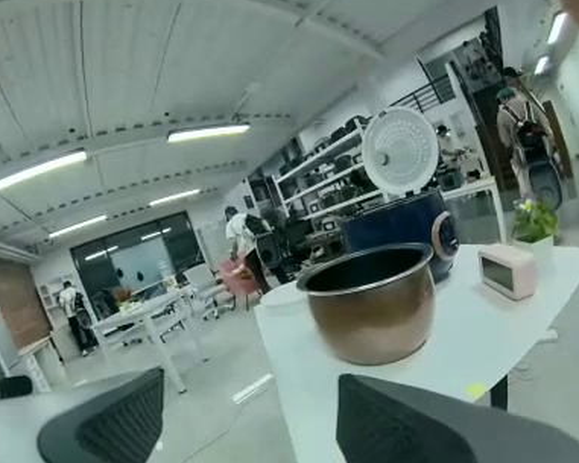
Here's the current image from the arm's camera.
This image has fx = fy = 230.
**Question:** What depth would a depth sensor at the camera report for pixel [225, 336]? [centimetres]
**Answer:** 244

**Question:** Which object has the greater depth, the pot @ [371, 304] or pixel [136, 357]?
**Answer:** pixel [136, 357]

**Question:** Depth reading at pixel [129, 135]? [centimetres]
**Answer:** 238

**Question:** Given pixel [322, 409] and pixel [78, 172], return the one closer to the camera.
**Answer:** pixel [322, 409]

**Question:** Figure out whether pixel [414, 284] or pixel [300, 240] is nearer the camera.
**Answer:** pixel [414, 284]

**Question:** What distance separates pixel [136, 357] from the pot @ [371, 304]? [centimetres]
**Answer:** 351

